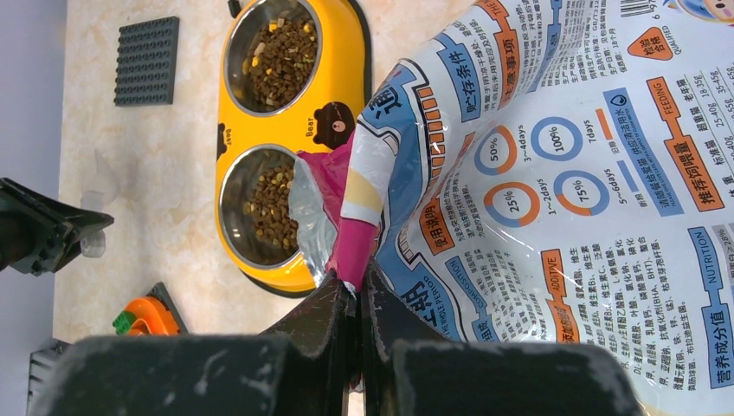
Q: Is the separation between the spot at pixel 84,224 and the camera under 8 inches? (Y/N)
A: N
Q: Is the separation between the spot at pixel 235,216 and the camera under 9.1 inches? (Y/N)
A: N
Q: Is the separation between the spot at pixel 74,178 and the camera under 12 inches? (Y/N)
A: N
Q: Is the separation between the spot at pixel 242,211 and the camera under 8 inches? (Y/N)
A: N
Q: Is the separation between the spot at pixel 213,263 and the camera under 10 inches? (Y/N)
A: N
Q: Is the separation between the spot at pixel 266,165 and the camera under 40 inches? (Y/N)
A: Y
